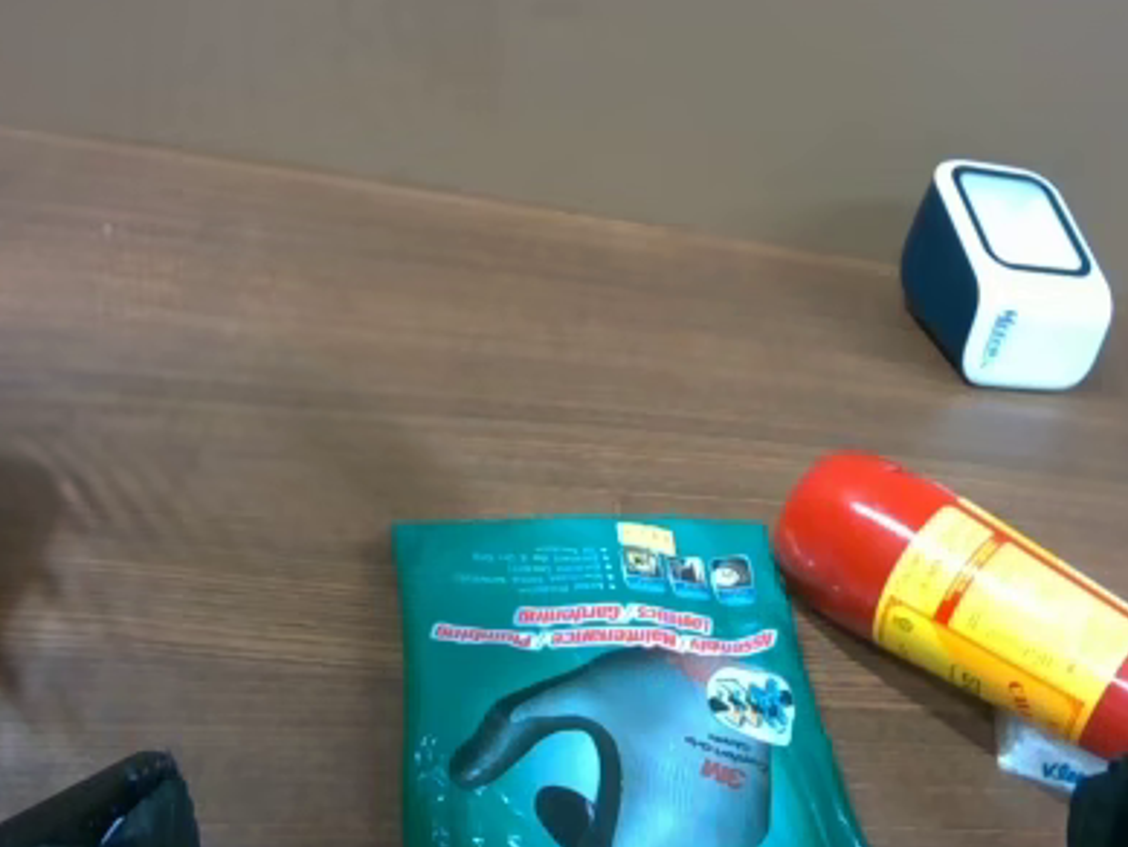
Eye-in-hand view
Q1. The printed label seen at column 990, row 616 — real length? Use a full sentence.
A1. The actual length of the printed label seen at column 990, row 616 is close to 7.2 cm.

